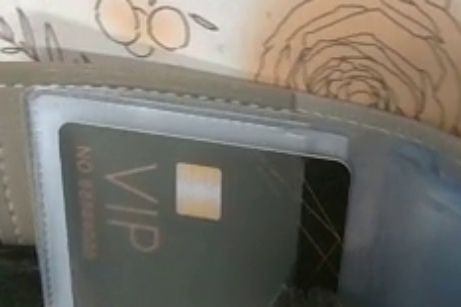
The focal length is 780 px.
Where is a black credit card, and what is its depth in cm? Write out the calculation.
Position in the image: (190, 232)
Endpoints: (72, 281), (339, 261)
Span in pixels = √((339 − 72)² + (281 − 261)²) = 268 px
Actual span ≈ 5.5 cm
Distance = focal length × actual span / span in pixels = 780 × 5.5 / 268 = 16.0 cm
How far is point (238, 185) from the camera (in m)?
0.139
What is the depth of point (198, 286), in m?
0.152
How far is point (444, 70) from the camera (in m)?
0.125
